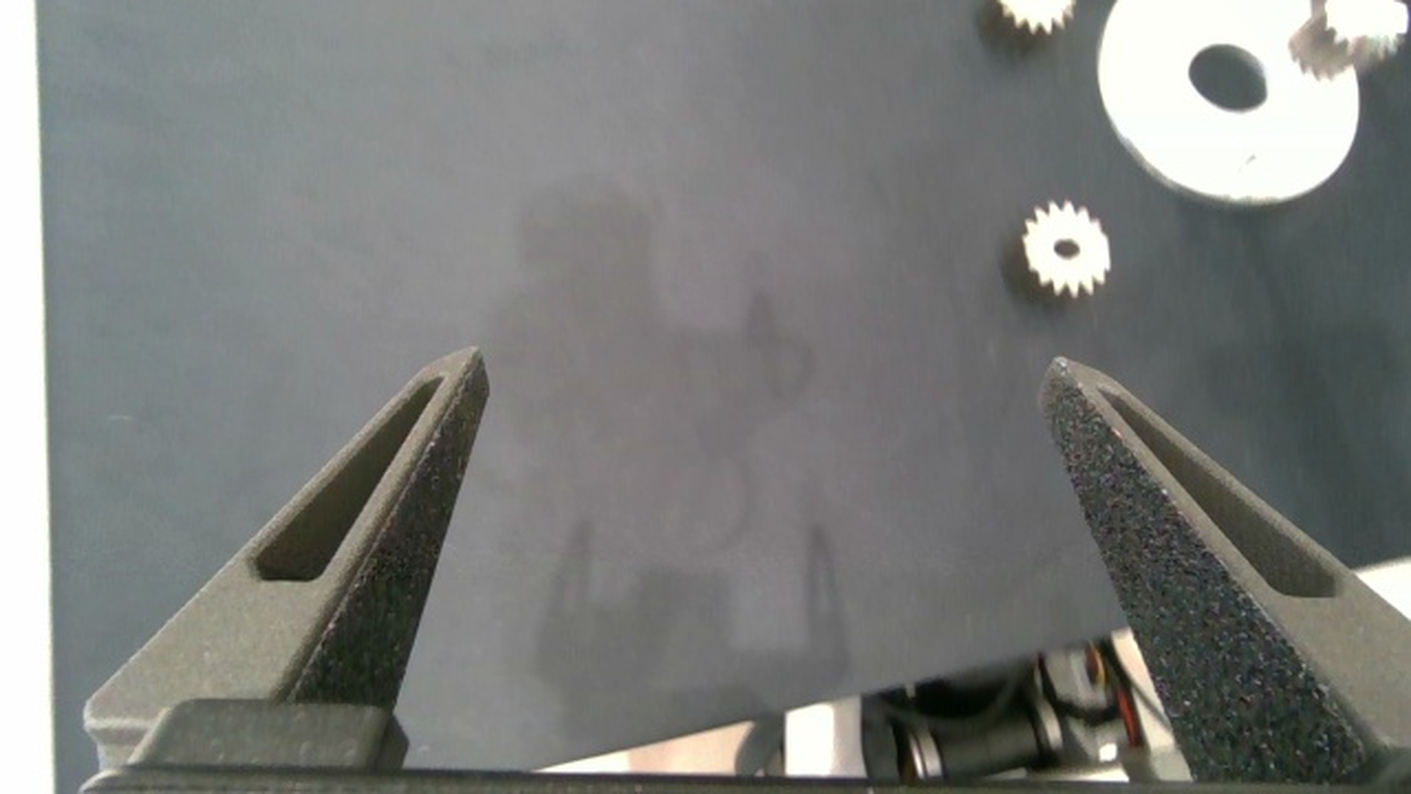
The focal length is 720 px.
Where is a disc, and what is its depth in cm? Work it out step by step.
Pixel: (1279, 133)
Edge pixels: (1103, 102), (1359, 102)
Span in the image = 1359 − 1103 = 256 px
Actual span ≈ 13.7 cm
Distance = focal length × actual span ÷ span in the image = 720 × 13.7 ÷ 256 = 38.5 cm
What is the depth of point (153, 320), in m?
0.33
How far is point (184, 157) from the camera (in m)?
0.35
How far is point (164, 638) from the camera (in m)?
0.07
